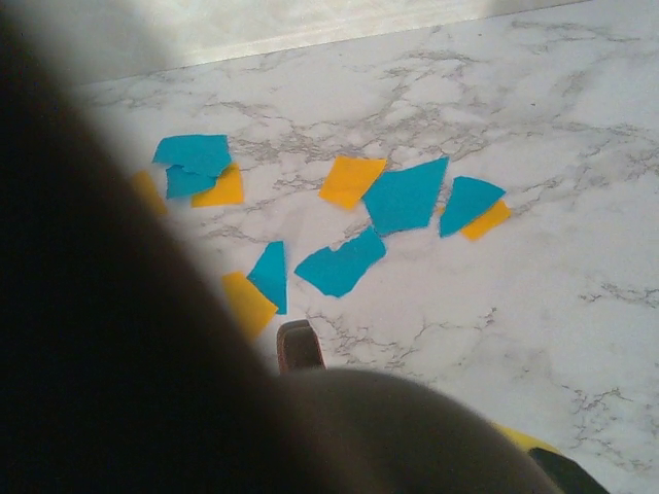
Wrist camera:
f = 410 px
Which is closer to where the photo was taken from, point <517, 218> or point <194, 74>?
point <517, 218>

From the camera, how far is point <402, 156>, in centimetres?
38.7 cm

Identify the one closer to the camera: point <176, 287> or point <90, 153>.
point <176, 287>

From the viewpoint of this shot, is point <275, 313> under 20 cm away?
no

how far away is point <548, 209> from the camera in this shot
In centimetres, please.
34.1 cm

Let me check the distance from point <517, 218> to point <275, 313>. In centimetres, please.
21.8 cm

